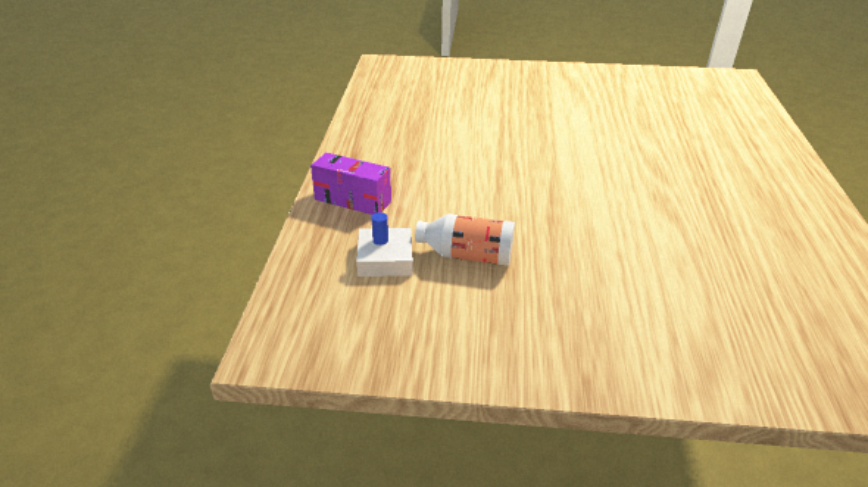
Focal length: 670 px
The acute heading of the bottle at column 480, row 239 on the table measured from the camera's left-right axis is 12 deg.
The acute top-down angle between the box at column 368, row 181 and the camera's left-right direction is 24 deg.
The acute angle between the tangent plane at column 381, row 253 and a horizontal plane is 1 deg.
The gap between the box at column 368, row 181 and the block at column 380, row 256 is 6.8 centimetres.
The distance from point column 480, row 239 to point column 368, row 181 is 20.8 centimetres.
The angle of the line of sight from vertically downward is 54 deg.
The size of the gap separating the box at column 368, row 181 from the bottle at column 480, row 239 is 9.4 centimetres.
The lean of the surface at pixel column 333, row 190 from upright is 0 deg.
